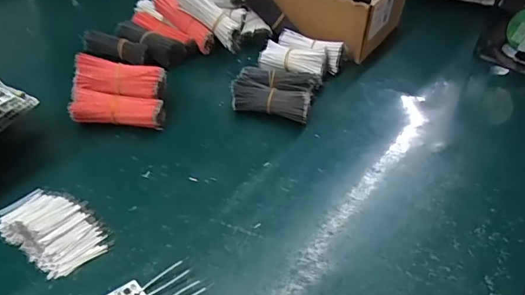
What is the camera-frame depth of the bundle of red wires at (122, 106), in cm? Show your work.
Edges: (69, 104), (164, 117)
Physical size parallel to the image plane: about 10.4 cm
Size in pixels = sqrt((164 - 69)^2 + (117 - 104)^2) = 96 px
Focal length: about 420 px
Depth = focal length * physical size / size in pixels = 420 * 10.4 / 96 = 45.5 cm
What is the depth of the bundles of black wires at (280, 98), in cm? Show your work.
Edges: (231, 84), (312, 99)
Physical size parallel to the image plane: about 9.9 cm
Size in pixels = sqrt((312 - 231)^2 + (99 - 84)^2) = 82 px
Depth = focal length * physical size / size in pixels = 420 * 9.9 / 82 = 50.7 cm
